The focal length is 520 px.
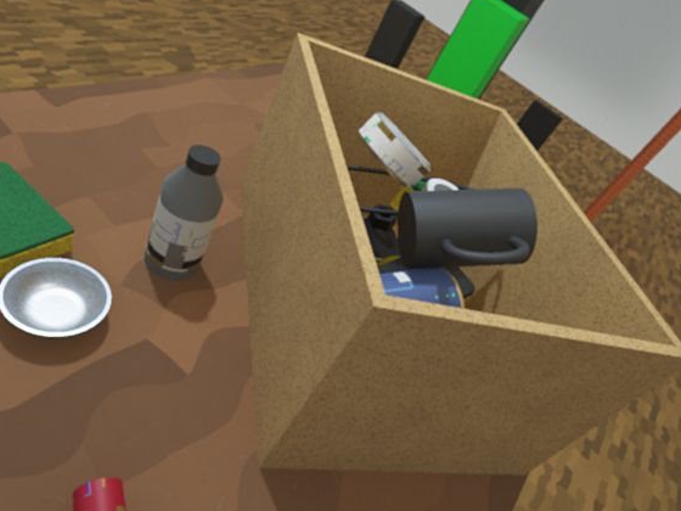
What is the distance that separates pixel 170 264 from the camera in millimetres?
535

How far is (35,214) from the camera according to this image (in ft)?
1.632

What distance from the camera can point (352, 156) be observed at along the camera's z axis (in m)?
0.709

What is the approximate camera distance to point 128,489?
390 millimetres

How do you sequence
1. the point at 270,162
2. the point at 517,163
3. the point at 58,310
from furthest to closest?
1. the point at 517,163
2. the point at 270,162
3. the point at 58,310

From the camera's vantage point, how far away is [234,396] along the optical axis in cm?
48.5

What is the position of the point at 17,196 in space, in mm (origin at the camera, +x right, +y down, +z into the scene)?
(-315, -58, 504)

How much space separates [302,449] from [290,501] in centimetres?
4.6

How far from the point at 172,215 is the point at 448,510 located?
383mm

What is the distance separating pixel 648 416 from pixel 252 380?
1.885 meters

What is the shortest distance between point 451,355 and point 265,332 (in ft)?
0.645

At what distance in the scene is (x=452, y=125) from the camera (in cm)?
70.4

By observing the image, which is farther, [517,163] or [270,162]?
[517,163]

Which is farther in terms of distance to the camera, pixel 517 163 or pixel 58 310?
pixel 517 163

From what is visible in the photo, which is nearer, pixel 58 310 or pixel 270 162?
pixel 58 310

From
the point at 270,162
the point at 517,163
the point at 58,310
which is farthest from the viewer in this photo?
the point at 517,163

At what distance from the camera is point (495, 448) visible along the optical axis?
1.646 feet

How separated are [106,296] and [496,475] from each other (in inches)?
16.99

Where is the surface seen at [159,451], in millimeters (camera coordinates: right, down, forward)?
(-147, 159, 420)

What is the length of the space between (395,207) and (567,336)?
289 millimetres

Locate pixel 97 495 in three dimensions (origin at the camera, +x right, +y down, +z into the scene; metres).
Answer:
(-0.164, 0.163, 0.349)

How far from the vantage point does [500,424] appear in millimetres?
464

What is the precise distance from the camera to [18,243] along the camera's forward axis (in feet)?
1.529
